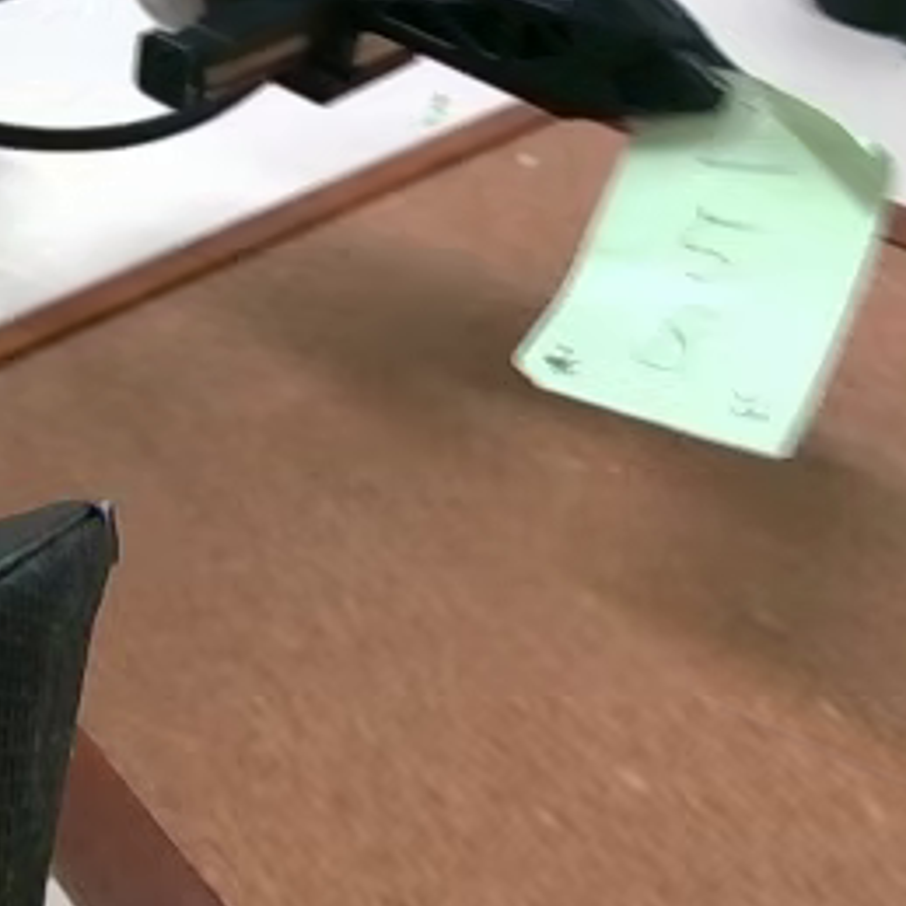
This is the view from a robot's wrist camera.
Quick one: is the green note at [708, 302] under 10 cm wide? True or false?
True
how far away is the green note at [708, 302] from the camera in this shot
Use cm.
24.9
